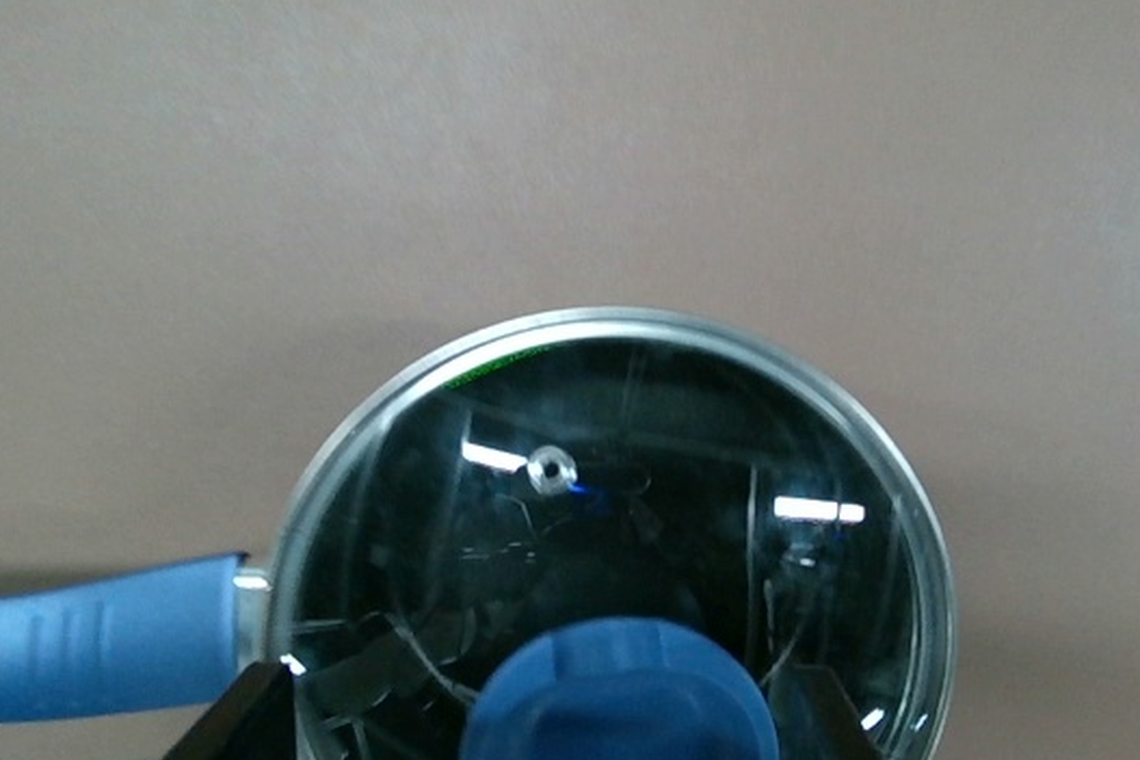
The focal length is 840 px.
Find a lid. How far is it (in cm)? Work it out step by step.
Position in the image: (570, 468)
Edge pixels: (277, 654), (920, 490)
Size in the image = √((920 - 277)² + (654 - 490)²) = 664 px
Physical size ≈ 16.8 cm
Depth = focal length × physical size / size in the image = 840 × 16.8 / 664 = 21.3 cm
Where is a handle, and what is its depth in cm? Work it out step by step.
Position in the image: (137, 641)
Edge pixels: (63, 589), (81, 715)
Size in the image = √((81 - 63)² + (715 - 589)²) = 127 px
Physical size ≈ 3.2 cm
Depth = focal length × physical size / size in the image = 840 × 3.2 / 127 = 21.2 cm
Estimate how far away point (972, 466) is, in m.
0.297
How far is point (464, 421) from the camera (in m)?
0.201
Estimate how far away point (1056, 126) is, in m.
0.286
